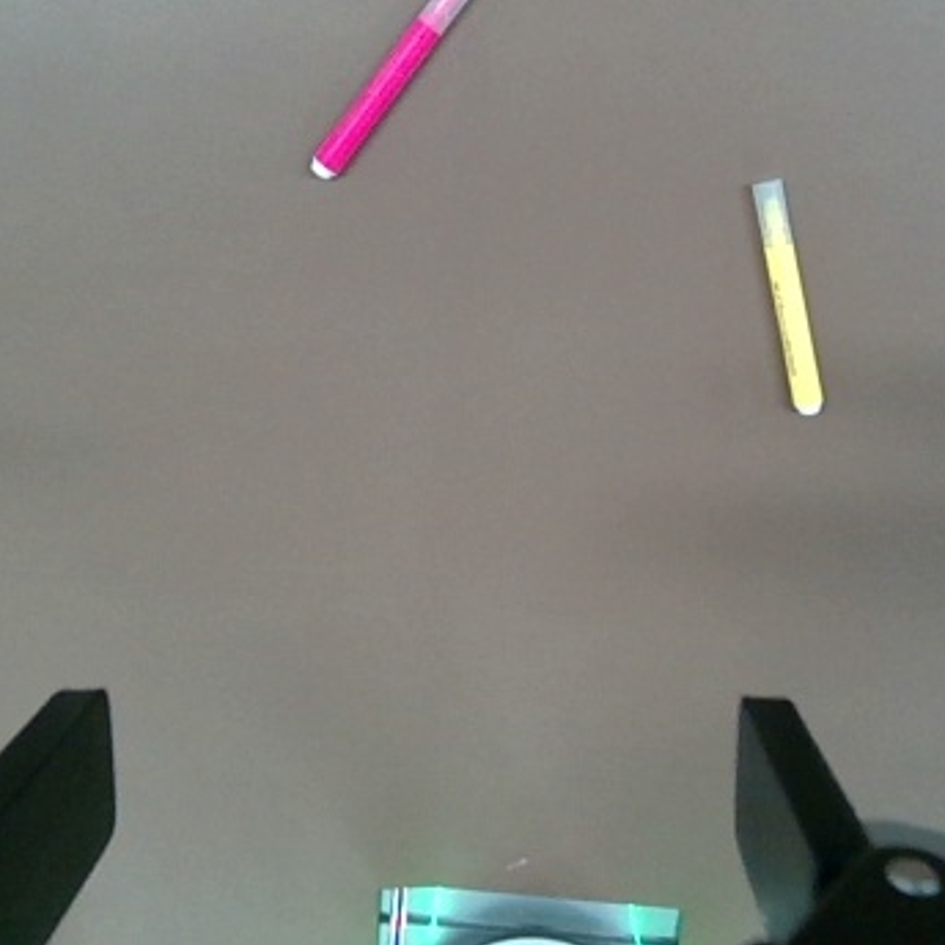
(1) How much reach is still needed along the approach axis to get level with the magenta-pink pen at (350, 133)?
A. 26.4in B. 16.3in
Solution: B. 16.3in
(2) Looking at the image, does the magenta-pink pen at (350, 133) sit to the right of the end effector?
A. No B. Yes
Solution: A. No
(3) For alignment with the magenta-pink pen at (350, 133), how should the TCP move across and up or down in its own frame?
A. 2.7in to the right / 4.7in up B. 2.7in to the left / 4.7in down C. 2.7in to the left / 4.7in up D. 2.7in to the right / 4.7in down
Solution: C. 2.7in to the left / 4.7in up
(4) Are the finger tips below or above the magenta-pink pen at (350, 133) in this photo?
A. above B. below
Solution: B. below
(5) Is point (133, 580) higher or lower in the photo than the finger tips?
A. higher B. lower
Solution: A. higher
